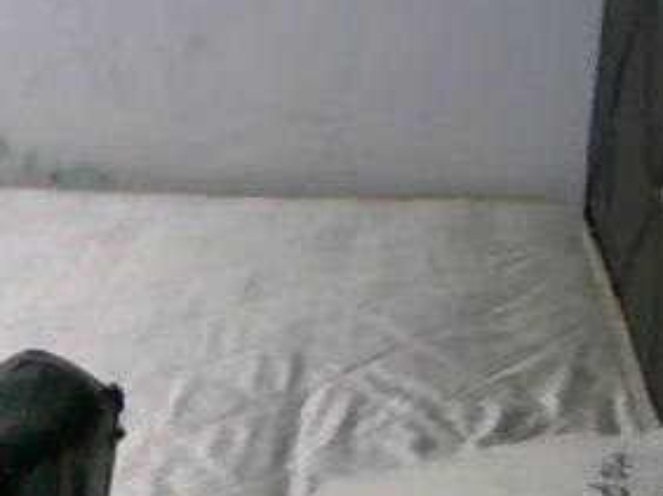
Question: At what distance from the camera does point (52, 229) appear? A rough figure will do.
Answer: roughly 50 in

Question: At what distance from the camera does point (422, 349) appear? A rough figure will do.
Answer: roughly 38 in

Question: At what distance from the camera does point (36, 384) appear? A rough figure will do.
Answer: roughly 3 in

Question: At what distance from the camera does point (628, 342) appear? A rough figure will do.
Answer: roughly 37 in

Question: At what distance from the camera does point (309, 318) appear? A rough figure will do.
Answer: roughly 40 in

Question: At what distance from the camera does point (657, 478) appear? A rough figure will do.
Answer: roughly 19 in

